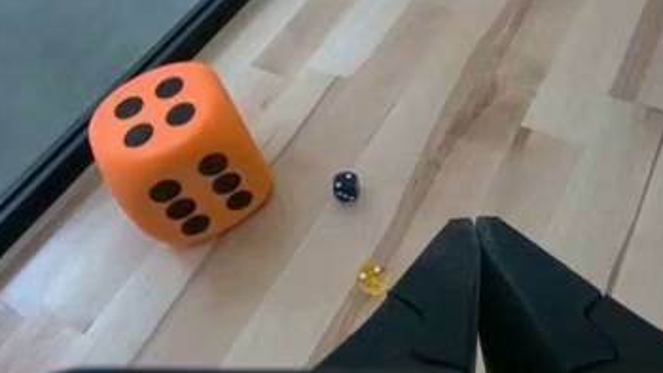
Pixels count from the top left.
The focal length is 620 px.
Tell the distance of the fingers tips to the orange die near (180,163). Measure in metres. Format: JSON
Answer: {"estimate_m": 0.263}
